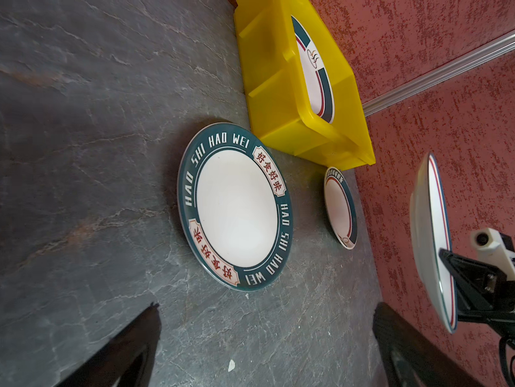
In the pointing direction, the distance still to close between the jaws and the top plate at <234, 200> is 16 centimetres.
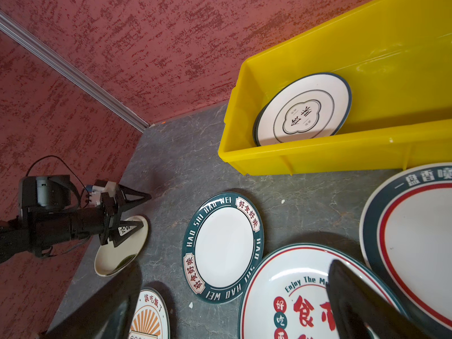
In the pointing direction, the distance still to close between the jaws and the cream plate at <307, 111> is 31 centimetres.
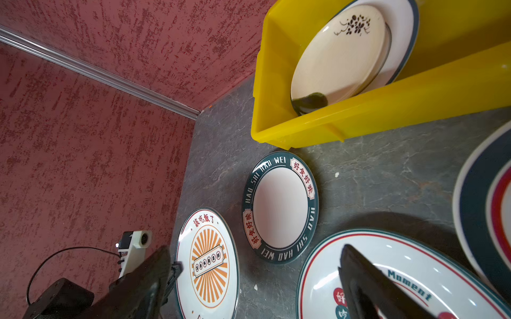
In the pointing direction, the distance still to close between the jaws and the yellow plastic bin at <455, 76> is 7 centimetres.
